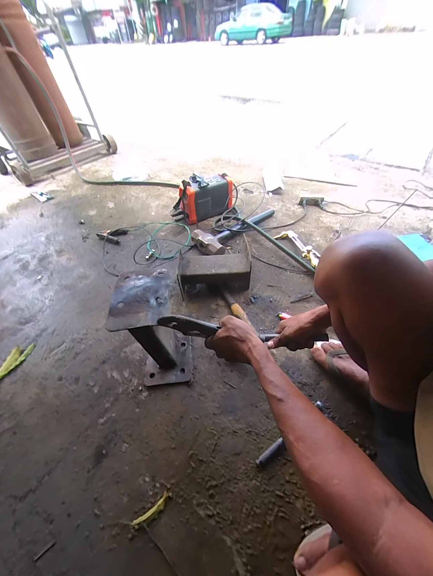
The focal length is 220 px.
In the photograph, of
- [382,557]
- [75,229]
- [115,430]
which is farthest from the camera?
[75,229]

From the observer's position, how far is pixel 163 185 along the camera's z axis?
4.157 feet

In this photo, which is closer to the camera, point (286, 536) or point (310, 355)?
point (286, 536)

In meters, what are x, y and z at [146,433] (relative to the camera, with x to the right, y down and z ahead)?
(-0.164, 0.342, 0.509)

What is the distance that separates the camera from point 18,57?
104.6 cm

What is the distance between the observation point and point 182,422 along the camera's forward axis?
1.700 feet

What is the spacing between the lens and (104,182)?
4.203 ft

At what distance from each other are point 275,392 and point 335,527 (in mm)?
132

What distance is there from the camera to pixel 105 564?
382 millimetres

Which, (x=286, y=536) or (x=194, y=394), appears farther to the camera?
(x=194, y=394)

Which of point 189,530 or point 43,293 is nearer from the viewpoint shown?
point 189,530

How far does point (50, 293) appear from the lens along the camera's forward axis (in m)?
0.792

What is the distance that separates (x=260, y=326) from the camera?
66.8 centimetres

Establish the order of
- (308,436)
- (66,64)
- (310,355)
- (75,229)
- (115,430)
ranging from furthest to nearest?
1. (66,64)
2. (75,229)
3. (310,355)
4. (115,430)
5. (308,436)

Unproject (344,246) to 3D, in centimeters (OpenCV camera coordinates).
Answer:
(16.5, -5.4, 28.2)

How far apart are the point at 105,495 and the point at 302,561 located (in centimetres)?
37.7

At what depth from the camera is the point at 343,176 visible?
1.517 m

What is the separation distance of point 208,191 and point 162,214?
29.7 cm

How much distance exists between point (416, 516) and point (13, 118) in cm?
199.3

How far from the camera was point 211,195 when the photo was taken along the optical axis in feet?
3.145

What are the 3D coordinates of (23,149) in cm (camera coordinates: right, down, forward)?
(-115.4, -83.0, 129.9)

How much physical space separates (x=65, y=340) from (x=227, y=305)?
1.692ft

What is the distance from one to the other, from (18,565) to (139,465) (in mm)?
232
